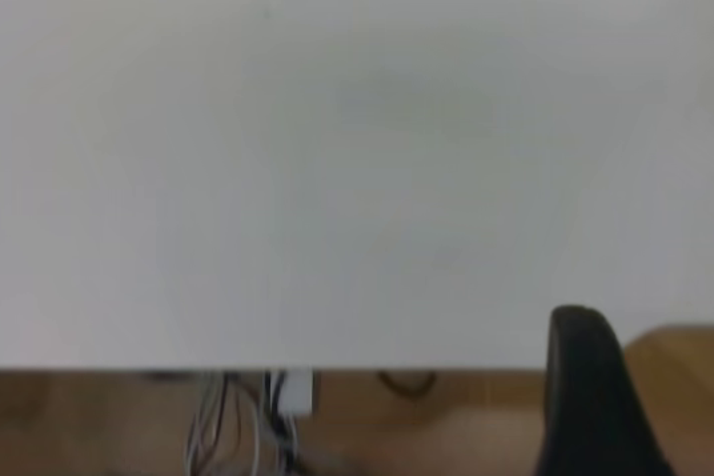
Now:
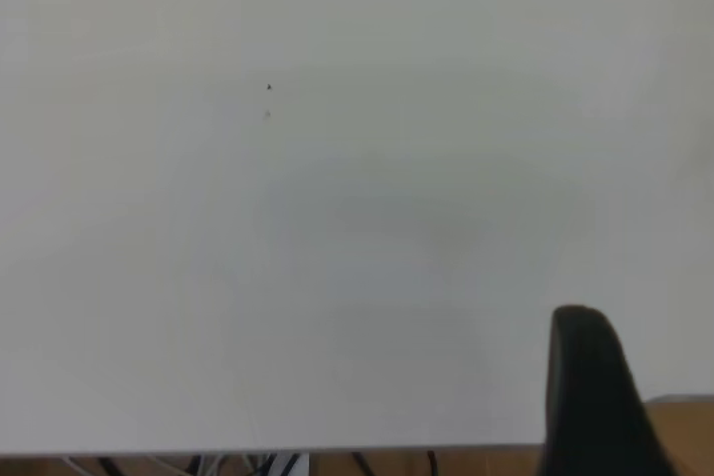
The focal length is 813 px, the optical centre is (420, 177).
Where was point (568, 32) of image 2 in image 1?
out of view
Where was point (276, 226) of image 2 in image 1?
[276, 133]
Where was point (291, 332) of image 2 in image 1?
[293, 244]
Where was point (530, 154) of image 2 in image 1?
[544, 61]
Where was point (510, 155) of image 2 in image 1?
[523, 62]
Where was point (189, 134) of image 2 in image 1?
[183, 31]
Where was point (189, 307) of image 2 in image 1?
[189, 216]
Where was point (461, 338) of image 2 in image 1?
[466, 253]
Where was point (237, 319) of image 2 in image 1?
[238, 229]
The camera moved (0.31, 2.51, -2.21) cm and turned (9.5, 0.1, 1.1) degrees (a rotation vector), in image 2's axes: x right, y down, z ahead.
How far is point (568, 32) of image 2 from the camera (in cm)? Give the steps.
Same point in image 1: out of view, so can't triangulate
Estimated depth ≈ 55.9 cm
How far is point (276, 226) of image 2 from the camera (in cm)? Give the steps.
Same point in image 1: (276, 133)
Lens distortion: small
Without the rotation = (276, 133) rotated by (-9.5, -0.1, -1.1) degrees = (274, 271)
Disparity in y = 271 - 226 = 45 px
Pixels from centre = 271 - 177 = 94 px
Depth = (focal length * move down - pixels from centre * move ahead) / disparity = (813 * 2.51 - 94 * (-2.21)) / 45 = (2040.63 - (-207.74)) / 45 = 2248.37 / 45 = 50.0 cm
